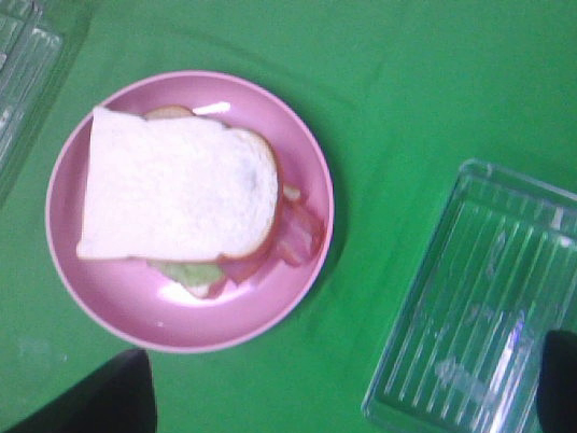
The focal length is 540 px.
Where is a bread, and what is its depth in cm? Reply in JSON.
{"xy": [183, 189], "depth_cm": 35.5}
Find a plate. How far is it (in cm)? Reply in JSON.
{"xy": [126, 296], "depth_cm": 39.6}
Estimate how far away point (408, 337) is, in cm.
40.5
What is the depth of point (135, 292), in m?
0.398
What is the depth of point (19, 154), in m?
0.420
